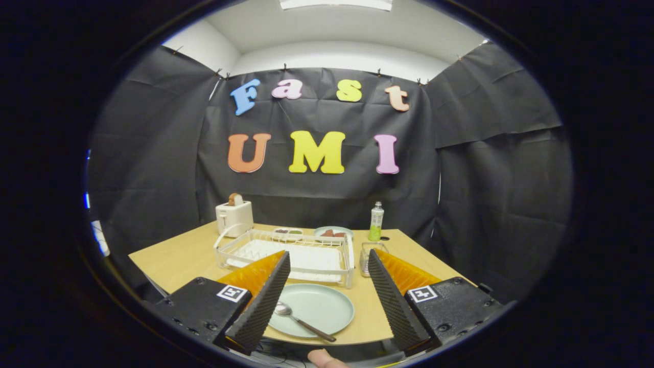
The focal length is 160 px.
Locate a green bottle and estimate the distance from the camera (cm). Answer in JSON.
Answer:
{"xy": [376, 221], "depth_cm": 75.8}

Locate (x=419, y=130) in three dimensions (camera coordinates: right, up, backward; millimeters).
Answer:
(679, 519, -1061)

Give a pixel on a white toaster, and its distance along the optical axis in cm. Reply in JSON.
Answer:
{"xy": [234, 217], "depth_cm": 63.6}

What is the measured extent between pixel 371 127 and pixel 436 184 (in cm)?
68.1

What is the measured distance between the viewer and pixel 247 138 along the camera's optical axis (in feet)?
3.222

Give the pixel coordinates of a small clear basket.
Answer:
[365,263]

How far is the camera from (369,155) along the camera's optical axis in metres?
1.048

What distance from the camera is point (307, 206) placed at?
1.027m

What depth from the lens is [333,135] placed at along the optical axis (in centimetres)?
103.9

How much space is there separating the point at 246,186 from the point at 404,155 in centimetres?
111.0

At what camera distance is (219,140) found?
0.932 m

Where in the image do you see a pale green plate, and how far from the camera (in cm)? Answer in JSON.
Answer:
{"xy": [319, 306], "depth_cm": 27.5}

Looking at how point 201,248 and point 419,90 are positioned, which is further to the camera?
point 419,90

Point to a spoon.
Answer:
[301,319]

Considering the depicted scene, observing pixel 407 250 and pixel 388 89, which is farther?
pixel 388 89

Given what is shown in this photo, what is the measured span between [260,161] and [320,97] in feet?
2.221

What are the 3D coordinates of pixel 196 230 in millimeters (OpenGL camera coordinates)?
(-721, -255, -626)

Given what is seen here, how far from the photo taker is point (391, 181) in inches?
41.39

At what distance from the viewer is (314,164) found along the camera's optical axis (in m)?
1.033

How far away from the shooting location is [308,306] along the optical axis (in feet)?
0.898

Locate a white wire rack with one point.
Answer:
(313, 259)

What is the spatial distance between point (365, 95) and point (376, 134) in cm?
39.5

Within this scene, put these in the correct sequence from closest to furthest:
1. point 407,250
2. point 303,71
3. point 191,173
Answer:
1. point 407,250
2. point 191,173
3. point 303,71
